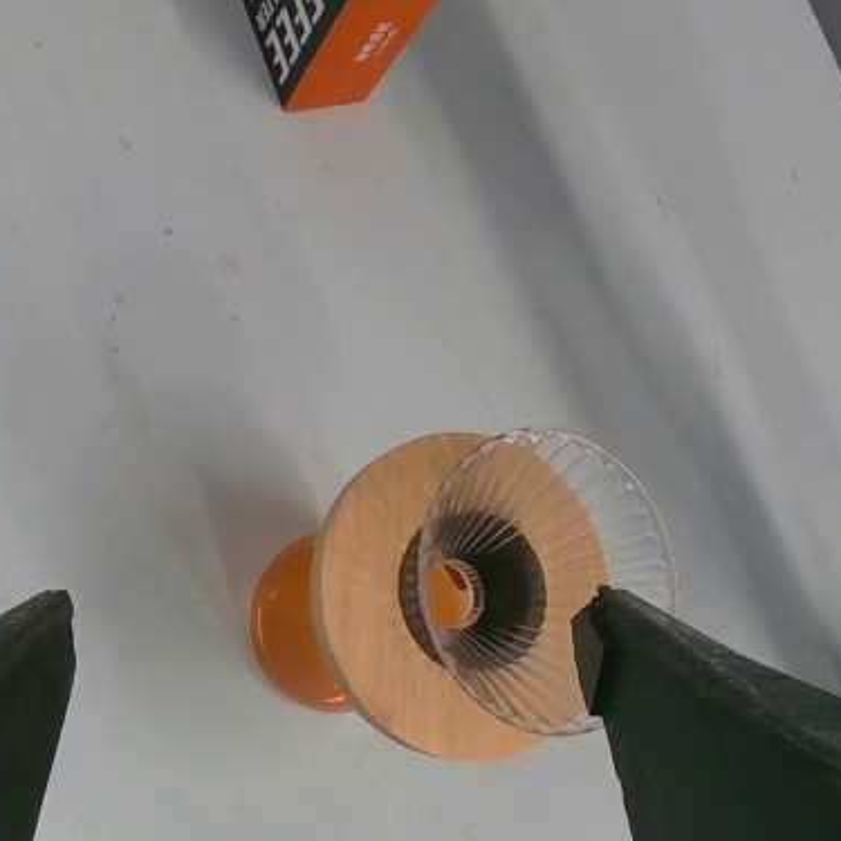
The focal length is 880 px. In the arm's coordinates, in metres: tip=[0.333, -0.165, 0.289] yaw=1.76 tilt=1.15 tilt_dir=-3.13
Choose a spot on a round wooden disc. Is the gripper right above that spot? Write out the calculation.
Round wooden disc: at (402, 689)
Spot straight below the gripper: (121, 676)
Error right in the picture ≈ 0.078 m
Error up in the picture ≈ -0.010 m
Picture right, in the arm's axes = (cos(yaw), sin(yaw)) = (cos(1.76), sin(1.76)) = (-0.188, 0.982)
Picture up, in the arm's axes = (-sin(yaw), cos(yaw)) = (-0.982, -0.188)
Move = error right * picture right + error up * picture up = 0.078 * (-0.188, 0.982) + (-0.010) * (-0.982, -0.188) = (-0.005, 0.078) m
Goal = tip + move = (0.333, -0.165) + (-0.005, 0.078) = (0.328, -0.087) m
Length of the move = sqrt((-0.005)^2 + 0.078^2) = 0.078 m
Lined up (within 0.02 m)? 0.078 >= 0.02, so no
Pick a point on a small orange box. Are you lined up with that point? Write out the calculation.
Small orange box: at (330, 19)
Spot straight below the gripper: (121, 676)
Error right in the picture ≈ 0.074 m
Error up in the picture ≈ 0.315 m
Picture right, in the arm's axes = (cos(yaw), sin(yaw)) = (cos(1.76), sin(1.76)) = (-0.188, 0.982)
Picture up, in the arm's axes = (-sin(yaw), cos(yaw)) = (-0.982, -0.188)
Move = error right * picture right + error up * picture up = 0.074 * (-0.188, 0.982) + 0.315 * (-0.982, -0.188) = (-0.323, 0.013) m
Goal = tip + move = (0.333, -0.165) + (-0.323, 0.013) = (0.010, -0.152) m
Length of the move = sqrt((-0.323)^2 + 0.013^2) = 0.323 m
Lined up (within 0.02 m)? 0.323 >= 0.02, so no
